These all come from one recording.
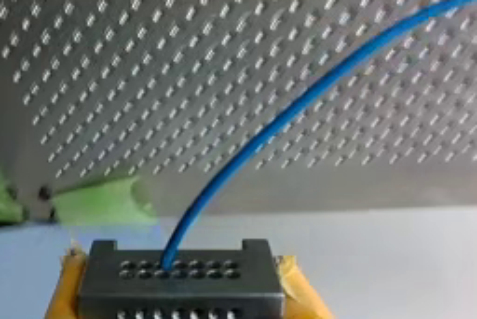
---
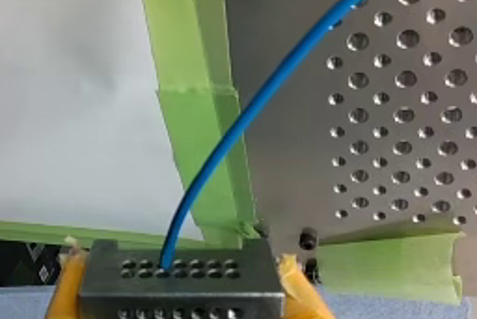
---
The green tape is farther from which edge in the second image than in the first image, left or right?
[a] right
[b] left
[b]
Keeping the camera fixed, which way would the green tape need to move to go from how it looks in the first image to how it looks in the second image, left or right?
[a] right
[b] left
[a]
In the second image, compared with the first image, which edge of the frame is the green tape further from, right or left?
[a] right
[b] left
[b]
